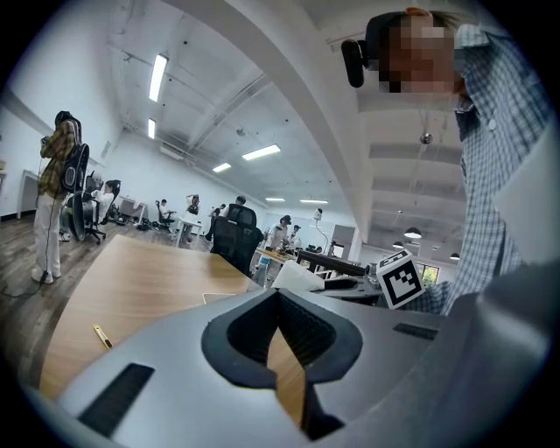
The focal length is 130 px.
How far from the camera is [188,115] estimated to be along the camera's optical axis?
2.557 m

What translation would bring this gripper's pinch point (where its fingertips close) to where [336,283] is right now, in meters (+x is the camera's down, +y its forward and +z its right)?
(0.069, 0.137, 0.112)

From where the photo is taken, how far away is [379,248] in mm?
4893

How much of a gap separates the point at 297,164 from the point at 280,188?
1833 millimetres

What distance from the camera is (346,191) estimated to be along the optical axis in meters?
2.067

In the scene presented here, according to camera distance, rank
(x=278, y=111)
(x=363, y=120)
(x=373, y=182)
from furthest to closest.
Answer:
(x=373, y=182), (x=278, y=111), (x=363, y=120)

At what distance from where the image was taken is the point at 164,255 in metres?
0.631

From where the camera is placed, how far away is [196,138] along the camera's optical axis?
3.524 meters

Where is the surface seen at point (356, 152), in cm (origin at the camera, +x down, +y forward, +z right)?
(-117.7, 180.9, 127.4)

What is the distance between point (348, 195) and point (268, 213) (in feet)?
13.381

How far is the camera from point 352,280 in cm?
23.6

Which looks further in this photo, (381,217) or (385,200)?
(381,217)

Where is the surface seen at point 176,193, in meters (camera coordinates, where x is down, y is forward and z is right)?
(-1.225, 4.376, -3.993)

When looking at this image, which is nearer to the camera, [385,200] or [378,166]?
[378,166]

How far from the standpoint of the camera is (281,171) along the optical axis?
4832 mm

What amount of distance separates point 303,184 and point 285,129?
2648mm

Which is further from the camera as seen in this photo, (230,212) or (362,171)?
(362,171)

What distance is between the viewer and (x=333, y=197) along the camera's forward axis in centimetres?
527.1

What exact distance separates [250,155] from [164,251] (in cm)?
291.8

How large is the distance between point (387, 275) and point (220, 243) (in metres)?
1.255

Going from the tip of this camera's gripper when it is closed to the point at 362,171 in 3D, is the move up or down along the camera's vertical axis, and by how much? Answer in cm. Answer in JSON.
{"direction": "up", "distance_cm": 117.7}

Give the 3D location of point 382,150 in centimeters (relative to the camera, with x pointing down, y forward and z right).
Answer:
(-181.0, 247.8, 255.3)

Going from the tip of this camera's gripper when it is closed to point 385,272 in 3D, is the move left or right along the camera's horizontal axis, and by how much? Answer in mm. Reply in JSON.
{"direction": "right", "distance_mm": 145}

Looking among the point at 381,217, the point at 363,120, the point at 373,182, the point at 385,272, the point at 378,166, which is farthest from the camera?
the point at 381,217

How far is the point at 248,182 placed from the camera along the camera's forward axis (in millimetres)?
5938

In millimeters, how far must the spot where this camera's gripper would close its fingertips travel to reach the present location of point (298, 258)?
1110

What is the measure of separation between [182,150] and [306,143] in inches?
168.42
